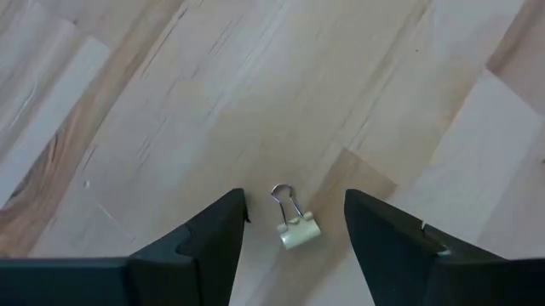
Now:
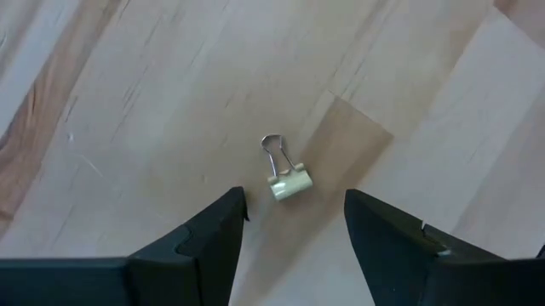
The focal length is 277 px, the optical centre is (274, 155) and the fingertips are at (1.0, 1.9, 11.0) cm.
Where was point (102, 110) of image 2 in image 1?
[120, 159]
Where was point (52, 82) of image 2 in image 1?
[74, 131]
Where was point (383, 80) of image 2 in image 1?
[388, 133]
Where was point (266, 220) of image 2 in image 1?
[275, 267]
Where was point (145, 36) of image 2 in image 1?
[165, 90]
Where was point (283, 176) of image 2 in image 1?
[292, 225]
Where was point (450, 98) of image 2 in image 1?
[450, 150]
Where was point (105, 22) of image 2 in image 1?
[128, 77]
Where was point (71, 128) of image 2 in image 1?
[89, 176]
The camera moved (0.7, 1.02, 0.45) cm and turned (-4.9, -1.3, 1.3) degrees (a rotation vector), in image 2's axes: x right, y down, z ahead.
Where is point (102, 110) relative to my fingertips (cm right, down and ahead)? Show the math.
In image 1: (120, 159)
Lens distortion: small
Without the rotation = (120, 159) rotated by (4.9, 1.3, -1.3) degrees = (128, 139)
Disparity in y = 139 − 110 = 29 px
Pixels from centre = 139 − 155 = -16 px
Depth = (focal length × move down − pixels from centre × move ahead) / disparity = (277 × 1.02 − (-16) × 0.45) / 29 = (282.54 − (-7.2)) / 29 = 289.74 / 29 = 10.0 cm
Right of the camera = (x − centre x) × depth / focal length = (102 − 274) × 10.0 / 277 = -6.2 cm
Down from the camera = (y − centre y) × depth / focal length = (110 − 155) × 10.0 / 277 = -1.6 cm
From the fingertips = (right, down, depth) − fingertips = (-6.2, -1.6, 10.0) − (1.0, 1.9, 11.0) = (-7.2, -3.5, -1.0) cm
Is that point where the fingertips would close? no
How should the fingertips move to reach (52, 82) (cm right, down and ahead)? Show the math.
In image 1: (74, 131)
Lens distortion: small
Without the rotation = (74, 131) rotated by (4.9, 1.3, -1.3) degrees = (81, 112)
Disparity in y = 112 − 82 = 30 px
Pixels from centre = 112 − 155 = -43 px
Depth = (focal length × move down − pixels from centre × move ahead) / disparity = (277 × 1.02 − (-43) × 0.45) / 30 = (282.54 − (-19.35)) / 30 = 301.89 / 30 = 10.1 cm
Right of the camera = (x − centre x) × depth / focal length = (52 − 274) × 10.1 / 277 = -8.1 cm
Down from the camera = (y − centre y) × depth / focal length = (82 − 155) × 10.1 / 277 = -2.7 cm
From the fingertips = (right, down, depth) − fingertips = (-8.1, -2.7, 10.1) − (1.0, 1.9, 11.0) = (-9.1, -4.6, -0.9) cm
Is that point where the fingertips would close? no
